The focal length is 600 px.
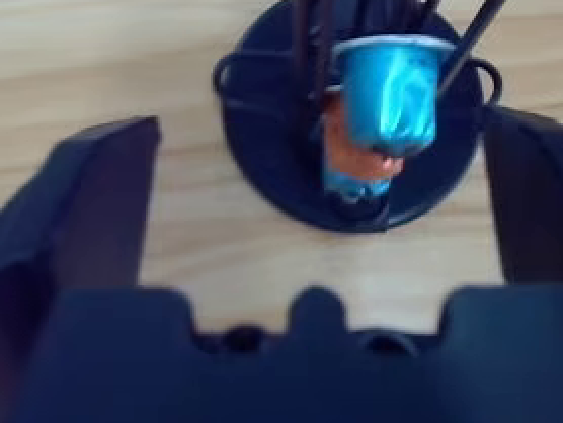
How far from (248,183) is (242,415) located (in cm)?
20.3

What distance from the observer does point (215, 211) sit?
250 millimetres

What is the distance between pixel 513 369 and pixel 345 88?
0.116 metres

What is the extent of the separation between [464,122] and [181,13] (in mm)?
133

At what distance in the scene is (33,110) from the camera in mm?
258

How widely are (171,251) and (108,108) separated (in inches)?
2.65

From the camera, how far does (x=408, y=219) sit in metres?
0.242

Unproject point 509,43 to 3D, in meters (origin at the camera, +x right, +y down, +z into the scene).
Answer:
(0.102, -0.075, 0.258)

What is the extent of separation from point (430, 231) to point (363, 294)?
0.124ft

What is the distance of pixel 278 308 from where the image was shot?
244mm

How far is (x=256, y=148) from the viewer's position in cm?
24.6

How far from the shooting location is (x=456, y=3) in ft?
0.858

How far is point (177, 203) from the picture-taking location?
25.1 cm

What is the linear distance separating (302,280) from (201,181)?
0.058 meters

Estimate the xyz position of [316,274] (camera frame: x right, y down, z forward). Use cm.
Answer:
(1.4, 2.5, 24.5)

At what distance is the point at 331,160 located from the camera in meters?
0.193

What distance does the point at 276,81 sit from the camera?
24.8 centimetres

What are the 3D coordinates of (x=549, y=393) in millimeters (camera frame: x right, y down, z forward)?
(22, 15, 51)
